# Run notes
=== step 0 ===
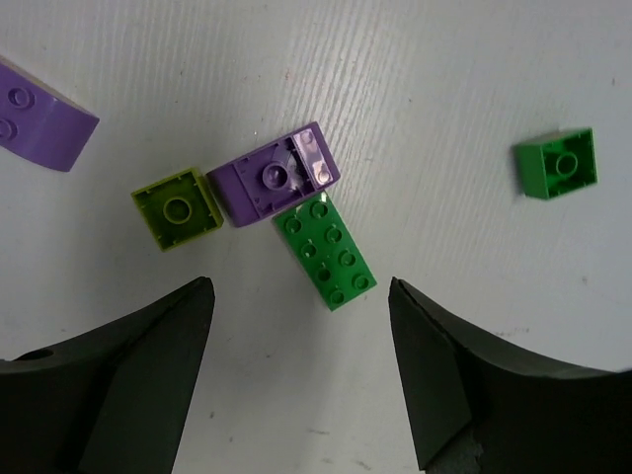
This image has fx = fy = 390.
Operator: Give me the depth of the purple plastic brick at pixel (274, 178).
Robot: 191 mm
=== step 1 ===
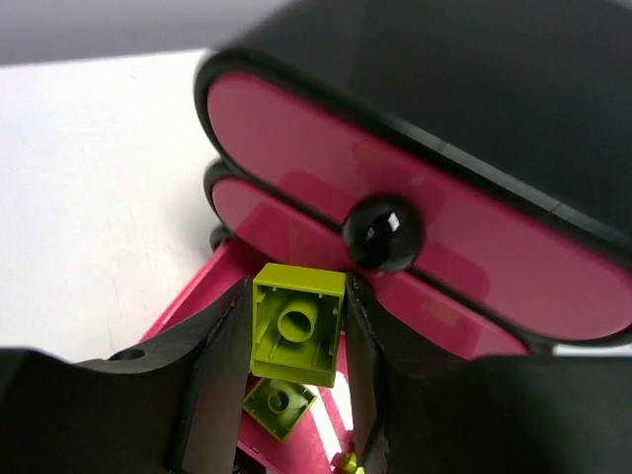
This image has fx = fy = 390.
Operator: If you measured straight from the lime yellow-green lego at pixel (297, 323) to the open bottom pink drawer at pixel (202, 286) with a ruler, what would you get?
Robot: 119 mm
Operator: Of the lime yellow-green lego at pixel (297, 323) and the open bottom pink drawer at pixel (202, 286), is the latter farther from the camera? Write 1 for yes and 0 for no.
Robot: 1
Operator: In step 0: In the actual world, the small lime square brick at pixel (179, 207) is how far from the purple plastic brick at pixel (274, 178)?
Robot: 49 mm
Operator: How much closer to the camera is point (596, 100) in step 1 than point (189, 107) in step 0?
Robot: 41 mm
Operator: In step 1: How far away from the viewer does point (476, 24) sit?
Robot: 171 mm
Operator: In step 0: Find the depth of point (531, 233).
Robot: 241 mm
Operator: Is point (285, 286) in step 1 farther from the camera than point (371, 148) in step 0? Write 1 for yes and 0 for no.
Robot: 0
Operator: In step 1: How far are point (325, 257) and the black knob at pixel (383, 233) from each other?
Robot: 63 mm
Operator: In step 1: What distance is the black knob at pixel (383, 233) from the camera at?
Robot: 128 mm
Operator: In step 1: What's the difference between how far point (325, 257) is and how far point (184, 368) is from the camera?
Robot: 120 mm
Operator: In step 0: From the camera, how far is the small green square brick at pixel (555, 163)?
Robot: 208 mm
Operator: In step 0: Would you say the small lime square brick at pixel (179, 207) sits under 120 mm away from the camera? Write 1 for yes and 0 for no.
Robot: 0
